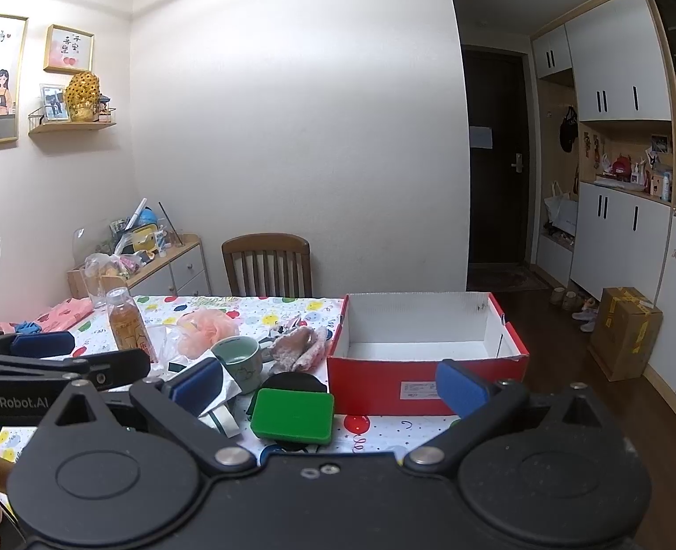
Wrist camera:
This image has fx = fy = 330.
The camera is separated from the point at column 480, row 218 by 2.92 m.
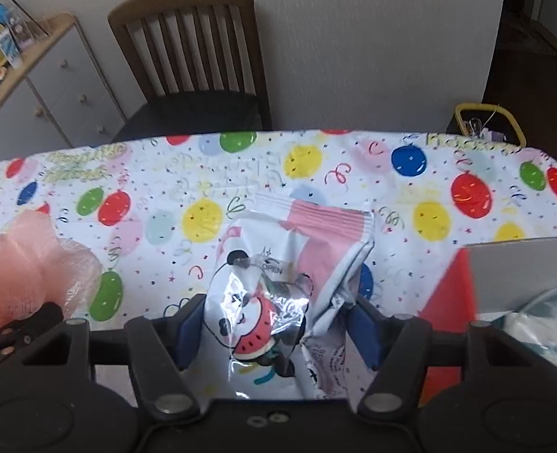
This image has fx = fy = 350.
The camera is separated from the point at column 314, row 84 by 1.07 m.
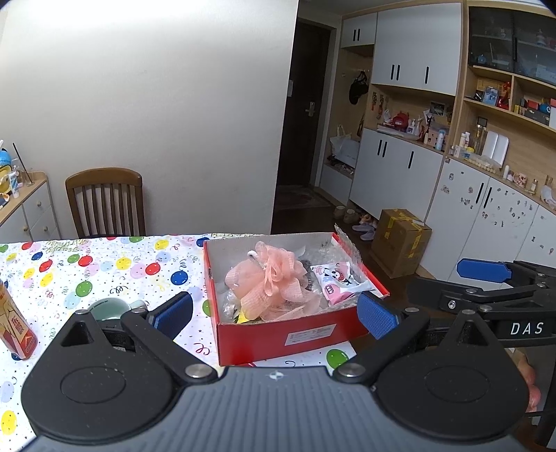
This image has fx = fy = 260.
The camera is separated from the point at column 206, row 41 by 0.96 m.
